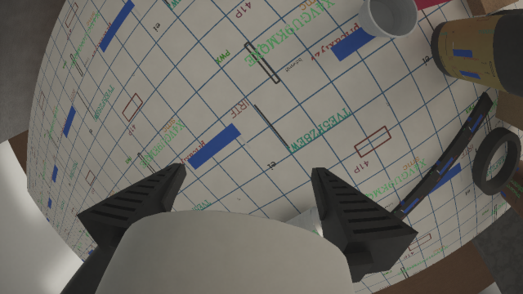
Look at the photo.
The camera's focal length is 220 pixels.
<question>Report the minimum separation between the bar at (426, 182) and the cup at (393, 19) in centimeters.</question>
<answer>15 cm</answer>
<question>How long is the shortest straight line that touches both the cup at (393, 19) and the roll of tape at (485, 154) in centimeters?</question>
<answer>20 cm</answer>
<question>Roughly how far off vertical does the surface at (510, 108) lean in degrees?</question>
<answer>0°</answer>
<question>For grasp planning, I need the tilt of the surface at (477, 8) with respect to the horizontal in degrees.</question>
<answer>90°</answer>
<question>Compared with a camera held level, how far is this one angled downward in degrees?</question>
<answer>65°</answer>
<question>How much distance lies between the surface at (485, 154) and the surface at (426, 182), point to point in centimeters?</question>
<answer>10 cm</answer>
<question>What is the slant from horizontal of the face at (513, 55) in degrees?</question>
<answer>59°</answer>
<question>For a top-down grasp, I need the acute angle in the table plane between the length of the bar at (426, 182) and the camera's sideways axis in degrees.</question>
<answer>60°</answer>
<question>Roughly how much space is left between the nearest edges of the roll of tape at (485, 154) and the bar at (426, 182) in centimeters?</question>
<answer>3 cm</answer>
